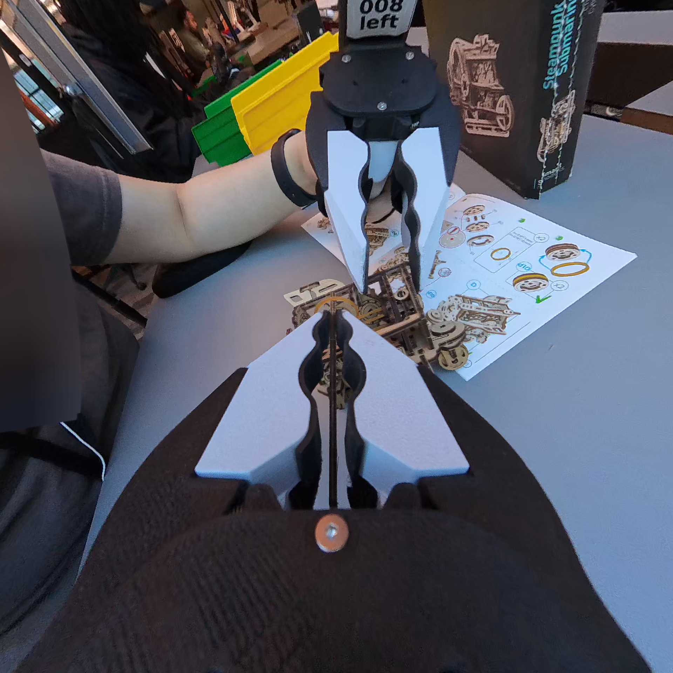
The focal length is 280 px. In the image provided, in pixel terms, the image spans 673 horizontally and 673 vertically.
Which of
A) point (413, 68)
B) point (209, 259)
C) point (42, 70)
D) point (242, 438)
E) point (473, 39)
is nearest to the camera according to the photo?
point (242, 438)

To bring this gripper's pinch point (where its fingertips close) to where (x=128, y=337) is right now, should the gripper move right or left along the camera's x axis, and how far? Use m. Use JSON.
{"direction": "left", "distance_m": 0.279}

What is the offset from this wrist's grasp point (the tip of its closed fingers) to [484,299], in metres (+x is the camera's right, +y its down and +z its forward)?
(0.115, -0.015, 0.063)

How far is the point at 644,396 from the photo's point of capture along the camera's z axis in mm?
147

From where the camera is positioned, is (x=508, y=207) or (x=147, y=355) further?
(x=147, y=355)

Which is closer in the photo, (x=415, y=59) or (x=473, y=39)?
(x=415, y=59)

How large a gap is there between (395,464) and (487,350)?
0.517ft

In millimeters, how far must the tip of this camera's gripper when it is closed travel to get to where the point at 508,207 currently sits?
211

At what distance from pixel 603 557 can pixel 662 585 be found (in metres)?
0.018

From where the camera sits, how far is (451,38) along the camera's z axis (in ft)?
0.846

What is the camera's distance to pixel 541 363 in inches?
6.93

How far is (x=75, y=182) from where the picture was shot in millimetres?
310

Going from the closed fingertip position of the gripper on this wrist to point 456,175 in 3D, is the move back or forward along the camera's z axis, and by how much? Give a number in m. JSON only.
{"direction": "forward", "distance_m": 0.161}

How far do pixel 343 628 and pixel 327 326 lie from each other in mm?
99

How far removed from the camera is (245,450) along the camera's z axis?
6.9cm

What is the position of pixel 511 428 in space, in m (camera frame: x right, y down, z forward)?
(0.101, 0.053, 0.163)

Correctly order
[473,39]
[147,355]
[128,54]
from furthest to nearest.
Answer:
[128,54] > [147,355] > [473,39]

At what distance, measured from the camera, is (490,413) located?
0.563ft

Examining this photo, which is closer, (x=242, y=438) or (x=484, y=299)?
(x=242, y=438)

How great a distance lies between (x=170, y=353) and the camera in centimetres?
34.7

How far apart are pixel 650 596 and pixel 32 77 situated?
191.1 cm

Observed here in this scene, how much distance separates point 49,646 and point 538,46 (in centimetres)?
31.2

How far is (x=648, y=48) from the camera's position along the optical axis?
11.93 inches

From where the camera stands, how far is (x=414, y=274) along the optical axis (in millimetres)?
170

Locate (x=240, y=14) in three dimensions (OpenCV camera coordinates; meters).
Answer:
(-1.074, -3.612, 3.164)

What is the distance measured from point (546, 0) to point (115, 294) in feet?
10.003

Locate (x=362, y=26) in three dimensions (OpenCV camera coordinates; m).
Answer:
(0.016, -0.188, 0.171)
